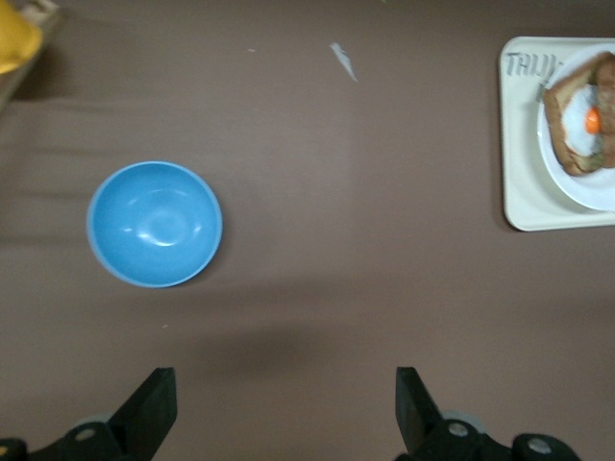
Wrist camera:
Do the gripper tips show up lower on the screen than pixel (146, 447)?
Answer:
No.
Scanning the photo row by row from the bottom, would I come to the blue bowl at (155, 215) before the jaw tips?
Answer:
No.
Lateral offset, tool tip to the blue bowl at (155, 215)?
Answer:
Left 17.1 cm.
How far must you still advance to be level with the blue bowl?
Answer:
Approximately 27.3 cm.
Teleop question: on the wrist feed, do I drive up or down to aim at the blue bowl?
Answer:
Up.
